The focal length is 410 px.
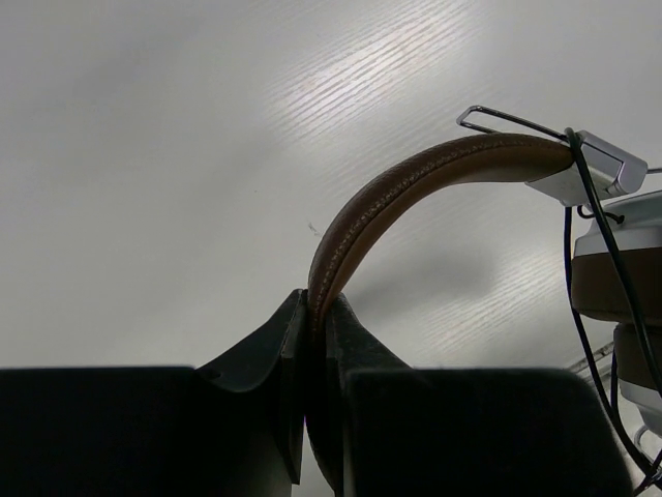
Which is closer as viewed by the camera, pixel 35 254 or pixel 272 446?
pixel 272 446

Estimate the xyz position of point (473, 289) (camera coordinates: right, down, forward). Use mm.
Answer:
(105, 26, 305)

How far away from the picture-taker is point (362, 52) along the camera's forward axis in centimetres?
29.1

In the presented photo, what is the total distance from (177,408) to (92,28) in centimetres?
34.3

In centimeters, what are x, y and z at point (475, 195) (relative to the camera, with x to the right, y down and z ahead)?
(10.5, -4.4, 30.0)

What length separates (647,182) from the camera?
0.989 feet

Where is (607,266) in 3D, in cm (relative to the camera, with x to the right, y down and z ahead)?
(10.4, 0.5, 15.2)

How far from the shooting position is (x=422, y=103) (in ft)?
0.965

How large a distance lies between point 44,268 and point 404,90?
0.971ft

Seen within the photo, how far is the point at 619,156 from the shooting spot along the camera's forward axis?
0.133 meters

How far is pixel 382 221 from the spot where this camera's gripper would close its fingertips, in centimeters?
4.2

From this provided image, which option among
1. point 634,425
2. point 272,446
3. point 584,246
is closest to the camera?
point 272,446

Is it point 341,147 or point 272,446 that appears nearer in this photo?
point 272,446

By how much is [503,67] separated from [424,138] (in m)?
0.077

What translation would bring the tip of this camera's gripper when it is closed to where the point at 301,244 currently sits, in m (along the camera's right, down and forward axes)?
(-0.018, -0.023, 0.151)

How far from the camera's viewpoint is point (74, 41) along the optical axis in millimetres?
286

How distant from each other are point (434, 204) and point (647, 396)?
0.182m

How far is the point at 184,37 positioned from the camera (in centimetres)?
28.7

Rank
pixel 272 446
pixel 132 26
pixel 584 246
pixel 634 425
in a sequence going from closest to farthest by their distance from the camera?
pixel 272 446 → pixel 584 246 → pixel 132 26 → pixel 634 425

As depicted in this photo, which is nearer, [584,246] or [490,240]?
[584,246]

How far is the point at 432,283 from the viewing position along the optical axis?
304 mm

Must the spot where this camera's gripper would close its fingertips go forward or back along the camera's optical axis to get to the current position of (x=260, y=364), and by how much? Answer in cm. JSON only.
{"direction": "back", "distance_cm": 6.9}

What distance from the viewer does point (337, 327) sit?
0.339ft

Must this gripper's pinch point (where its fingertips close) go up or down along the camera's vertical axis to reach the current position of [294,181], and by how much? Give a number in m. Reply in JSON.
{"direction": "up", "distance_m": 0.069}

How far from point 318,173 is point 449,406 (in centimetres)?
27.5

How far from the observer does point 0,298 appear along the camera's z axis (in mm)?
298

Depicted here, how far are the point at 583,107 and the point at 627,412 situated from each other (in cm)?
23.4
